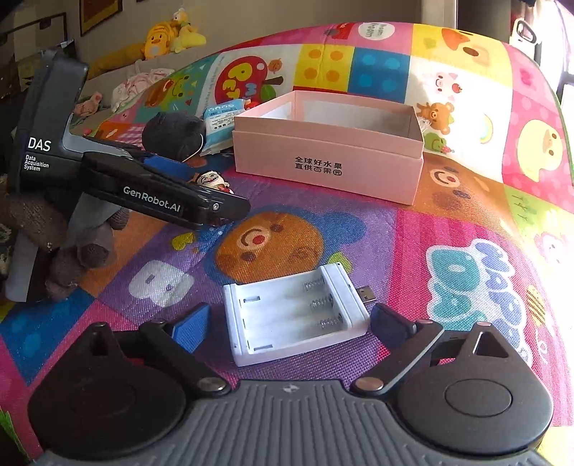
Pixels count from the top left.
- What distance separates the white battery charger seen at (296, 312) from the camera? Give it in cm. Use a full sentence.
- The camera sees the white battery charger seen at (296, 312) at a depth of 13.4 cm.
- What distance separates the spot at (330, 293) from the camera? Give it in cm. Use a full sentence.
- The camera sees the spot at (330, 293) at a depth of 13.6 cm.
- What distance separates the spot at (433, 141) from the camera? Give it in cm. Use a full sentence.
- The camera sees the spot at (433, 141) at a depth of 38.6 cm.
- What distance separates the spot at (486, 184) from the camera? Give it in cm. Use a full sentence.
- The camera sees the spot at (486, 184) at a depth of 33.3 cm.
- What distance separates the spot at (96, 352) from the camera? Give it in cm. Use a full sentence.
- The camera sees the spot at (96, 352) at a depth of 6.7 cm.
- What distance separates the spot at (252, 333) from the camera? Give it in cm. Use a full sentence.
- The camera sees the spot at (252, 333) at a depth of 12.5 cm.
